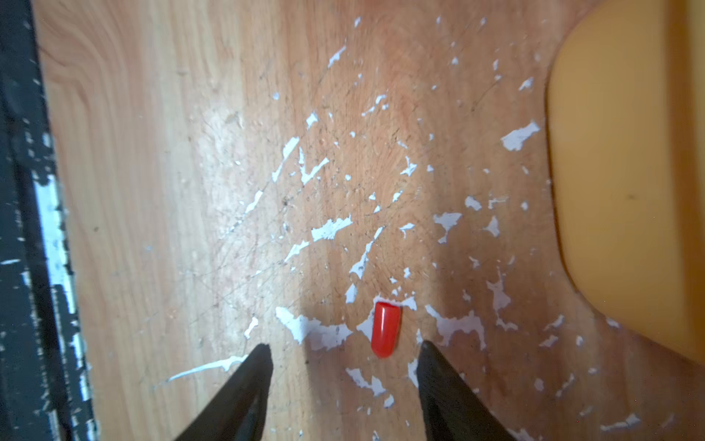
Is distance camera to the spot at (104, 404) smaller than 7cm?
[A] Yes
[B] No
[B]
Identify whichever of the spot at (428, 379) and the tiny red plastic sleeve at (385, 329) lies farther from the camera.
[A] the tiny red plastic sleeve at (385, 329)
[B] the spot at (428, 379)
[A]
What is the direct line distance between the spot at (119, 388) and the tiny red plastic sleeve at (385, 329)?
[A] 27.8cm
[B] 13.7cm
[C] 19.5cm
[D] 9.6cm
[B]
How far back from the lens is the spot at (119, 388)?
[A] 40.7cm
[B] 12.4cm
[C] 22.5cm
[B]
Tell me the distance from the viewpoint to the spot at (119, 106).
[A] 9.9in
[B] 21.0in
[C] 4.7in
[C]
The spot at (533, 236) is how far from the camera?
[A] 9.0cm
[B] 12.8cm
[B]
